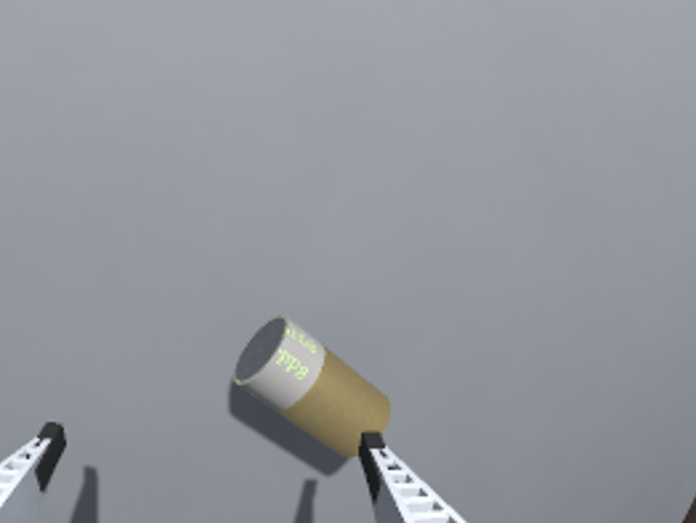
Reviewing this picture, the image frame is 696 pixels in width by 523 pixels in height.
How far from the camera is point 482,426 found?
240mm

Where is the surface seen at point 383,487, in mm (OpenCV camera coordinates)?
(13, 63, 122)

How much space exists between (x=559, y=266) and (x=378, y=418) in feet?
0.40

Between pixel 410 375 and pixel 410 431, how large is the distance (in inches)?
1.32

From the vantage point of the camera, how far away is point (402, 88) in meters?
0.18

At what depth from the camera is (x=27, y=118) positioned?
14.3 cm

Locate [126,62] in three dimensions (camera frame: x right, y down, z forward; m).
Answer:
(-0.078, -0.078, 0.150)

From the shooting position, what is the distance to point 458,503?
254 mm

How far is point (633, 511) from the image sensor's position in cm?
33.2

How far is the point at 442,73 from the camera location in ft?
0.61

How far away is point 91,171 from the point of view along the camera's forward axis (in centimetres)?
15.6

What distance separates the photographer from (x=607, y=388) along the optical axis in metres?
0.27

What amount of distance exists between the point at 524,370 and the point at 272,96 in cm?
18.5
